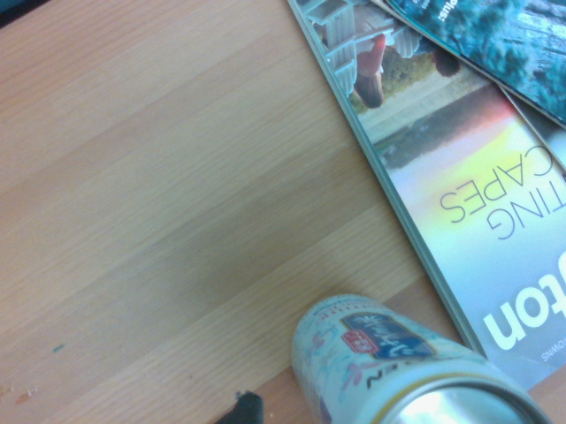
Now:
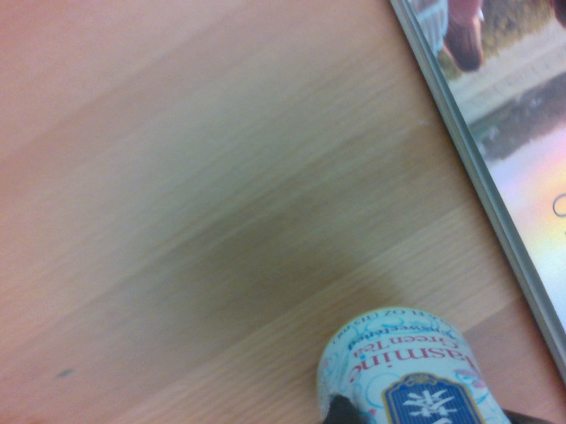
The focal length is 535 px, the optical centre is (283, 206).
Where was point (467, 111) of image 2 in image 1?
[372, 135]
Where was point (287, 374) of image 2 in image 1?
[244, 343]
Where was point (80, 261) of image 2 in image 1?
[77, 254]
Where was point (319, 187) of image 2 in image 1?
[266, 193]
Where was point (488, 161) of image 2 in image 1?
[388, 169]
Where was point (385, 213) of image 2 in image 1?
[317, 213]
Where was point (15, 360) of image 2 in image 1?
[22, 336]
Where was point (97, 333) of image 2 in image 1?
[90, 312]
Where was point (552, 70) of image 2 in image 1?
[434, 104]
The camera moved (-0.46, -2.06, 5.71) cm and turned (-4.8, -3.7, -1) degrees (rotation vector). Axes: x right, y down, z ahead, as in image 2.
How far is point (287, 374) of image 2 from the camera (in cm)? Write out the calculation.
In image 1: (244, 343)
Lens distortion: small
Corrected for the turn = (244, 343) rotated by (4.8, 3.7, 1) degrees = (277, 295)
Shift in y = 295 − 374 = -79 px
Pixels from centre = 295 − 206 = 89 px
Depth = (focal length × move down − pixels from centre × move ahead) / shift = (535 × (-2.06) − 89 × 5.71) / (-79) = (-1102.1 − 508.19) / (-79) = -1610.29 / (-79) = 20.4 cm
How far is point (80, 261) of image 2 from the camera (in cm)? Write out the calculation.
In image 1: (77, 254)
Lens distortion: small
Corrected for the turn = (77, 254) rotated by (4.8, 3.7, 1) degrees = (116, 205)
Shift in y = 205 − 261 = -56 px
Pixels from centre = 205 − 206 = -1 px
Depth = (focal length × move down − pixels from centre × move ahead) / shift = (535 × (-2.06) − (-1) × 5.71) / (-56) = (-1102.1 − (-5.71)) / (-56) = -1096.39 / (-56) = 19.6 cm
